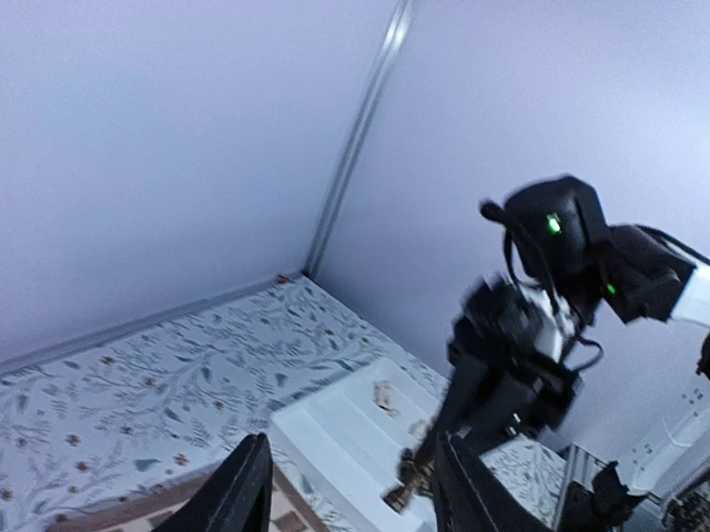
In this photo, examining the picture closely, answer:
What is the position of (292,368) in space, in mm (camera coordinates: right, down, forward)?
(-98, 179, 604)

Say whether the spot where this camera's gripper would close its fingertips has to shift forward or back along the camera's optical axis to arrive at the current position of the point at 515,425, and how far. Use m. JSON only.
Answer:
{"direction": "forward", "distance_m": 0.116}

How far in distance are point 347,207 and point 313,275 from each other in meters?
0.195

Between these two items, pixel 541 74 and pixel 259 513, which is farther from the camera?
pixel 541 74

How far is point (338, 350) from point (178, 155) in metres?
0.435

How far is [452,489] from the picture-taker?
76mm

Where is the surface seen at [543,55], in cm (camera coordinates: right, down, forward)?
(34.3, -36.7, 55.1)

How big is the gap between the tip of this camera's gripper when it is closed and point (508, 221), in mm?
195

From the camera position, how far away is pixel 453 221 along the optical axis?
0.714 meters

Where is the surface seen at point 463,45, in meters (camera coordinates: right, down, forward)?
(0.216, -0.417, 0.633)

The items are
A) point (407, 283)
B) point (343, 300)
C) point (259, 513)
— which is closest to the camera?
point (259, 513)

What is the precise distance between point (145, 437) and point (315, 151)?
1.916 feet

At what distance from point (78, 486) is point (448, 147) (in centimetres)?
79.1

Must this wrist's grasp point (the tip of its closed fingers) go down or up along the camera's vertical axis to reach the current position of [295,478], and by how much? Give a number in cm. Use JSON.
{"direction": "down", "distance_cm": 22.9}

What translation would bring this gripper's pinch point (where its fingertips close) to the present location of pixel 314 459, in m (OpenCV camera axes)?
(-0.051, 0.217, 0.368)

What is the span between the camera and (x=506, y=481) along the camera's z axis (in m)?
0.517

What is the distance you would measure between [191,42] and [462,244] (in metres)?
0.579

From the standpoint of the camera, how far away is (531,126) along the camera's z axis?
23.39 inches

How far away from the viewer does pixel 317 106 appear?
664 millimetres

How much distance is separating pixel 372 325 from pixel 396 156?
358 millimetres

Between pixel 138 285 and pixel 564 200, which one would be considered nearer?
pixel 564 200

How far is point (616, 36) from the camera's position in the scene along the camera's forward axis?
463 mm

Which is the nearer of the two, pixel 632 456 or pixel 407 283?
pixel 632 456

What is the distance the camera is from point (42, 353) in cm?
42.4

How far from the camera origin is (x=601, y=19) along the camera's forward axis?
1.542 ft

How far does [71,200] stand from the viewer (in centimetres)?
38.8

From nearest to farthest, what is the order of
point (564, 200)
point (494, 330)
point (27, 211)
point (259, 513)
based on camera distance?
point (259, 513)
point (494, 330)
point (564, 200)
point (27, 211)
